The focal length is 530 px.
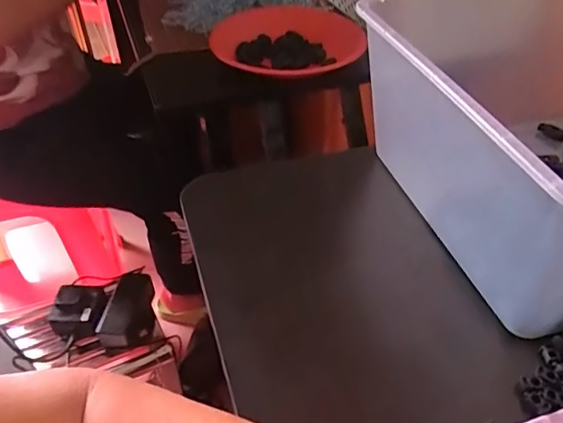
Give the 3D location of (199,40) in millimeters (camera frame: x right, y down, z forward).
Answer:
(-116, -243, 757)

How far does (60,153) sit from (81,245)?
687mm

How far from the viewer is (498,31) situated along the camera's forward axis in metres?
0.672

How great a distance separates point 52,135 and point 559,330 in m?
0.759

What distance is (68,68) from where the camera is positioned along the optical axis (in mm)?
898

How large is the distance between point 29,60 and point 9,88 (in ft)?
0.265

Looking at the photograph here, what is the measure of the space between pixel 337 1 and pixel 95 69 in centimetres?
44.4

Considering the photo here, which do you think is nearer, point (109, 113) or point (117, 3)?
point (109, 113)

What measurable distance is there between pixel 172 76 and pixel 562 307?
0.581 metres

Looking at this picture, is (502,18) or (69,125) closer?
(502,18)

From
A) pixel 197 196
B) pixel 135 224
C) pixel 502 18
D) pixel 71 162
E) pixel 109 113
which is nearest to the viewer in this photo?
pixel 197 196

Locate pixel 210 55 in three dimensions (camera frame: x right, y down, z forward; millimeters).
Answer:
(-96, -211, 720)

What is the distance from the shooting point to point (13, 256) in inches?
58.46

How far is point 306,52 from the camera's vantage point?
68.9 centimetres

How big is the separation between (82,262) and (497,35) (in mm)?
1270

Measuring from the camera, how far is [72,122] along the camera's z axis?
0.816 meters

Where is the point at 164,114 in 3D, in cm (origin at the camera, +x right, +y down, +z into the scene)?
(-17.2, -14.3, 78.4)

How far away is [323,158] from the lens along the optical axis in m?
0.520

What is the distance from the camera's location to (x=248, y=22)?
2.424ft

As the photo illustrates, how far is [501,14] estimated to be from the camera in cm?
66.4

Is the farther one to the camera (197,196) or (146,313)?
(146,313)

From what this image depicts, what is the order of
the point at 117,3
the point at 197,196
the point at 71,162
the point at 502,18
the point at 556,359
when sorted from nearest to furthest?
the point at 556,359 → the point at 197,196 → the point at 502,18 → the point at 71,162 → the point at 117,3

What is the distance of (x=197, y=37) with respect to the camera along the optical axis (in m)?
0.758
